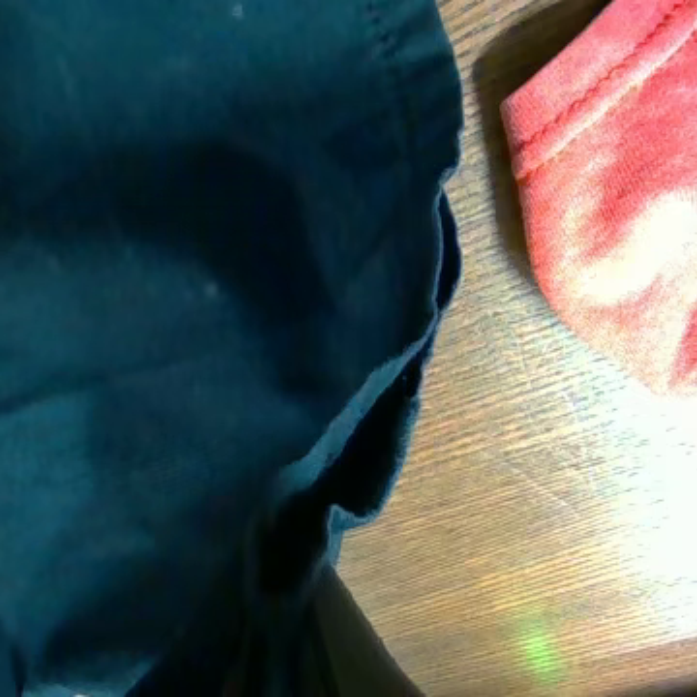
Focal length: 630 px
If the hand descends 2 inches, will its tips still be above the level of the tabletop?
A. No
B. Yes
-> B.
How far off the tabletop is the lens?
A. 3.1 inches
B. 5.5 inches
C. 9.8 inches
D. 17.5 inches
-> B.
